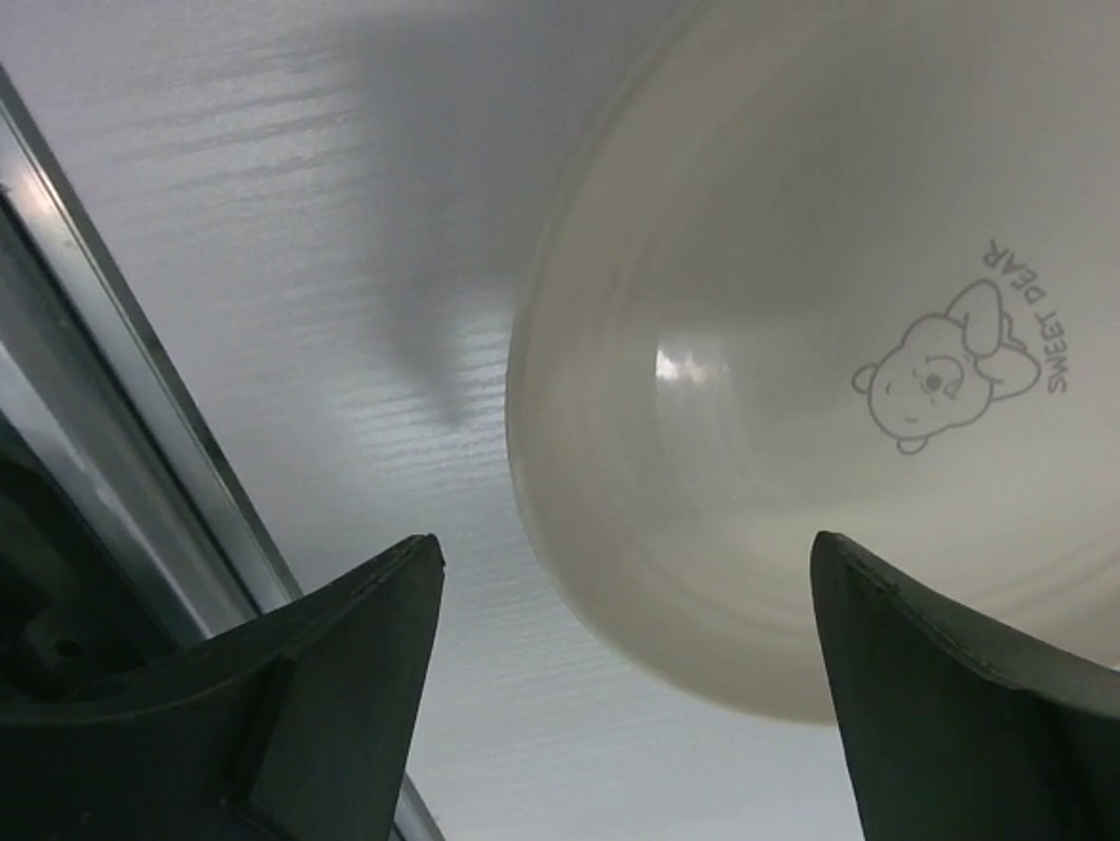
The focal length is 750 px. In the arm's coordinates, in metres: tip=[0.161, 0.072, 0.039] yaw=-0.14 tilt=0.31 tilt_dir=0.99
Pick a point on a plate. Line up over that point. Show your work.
Plate: pixel (877, 280)
Spot straight below the gripper: (608, 479)
Error right in the image ≈ 0.056 m
Error up in the image ≈ 0.044 m
Image right, in the arm's axes = (cos(yaw), sin(yaw)) = (cos(-0.14), sin(-0.14)) = (0.990, -0.140)
Image up, in the arm's axes = (-sin(yaw), cos(yaw)) = (0.140, 0.990)
Move = error right · image right + error up · image up = 0.056 · (0.990, -0.140) + 0.044 · (0.140, 0.990) = (0.062, 0.036) m
New position = tip + move = (0.161, 0.072) + (0.062, 0.036) = (0.223, 0.108) m
Length of the move = √(0.062² + 0.036²) = 0.072 m
Lined up to begin with (within 0.02 m)? 0.072 ≥ 0.02, so no
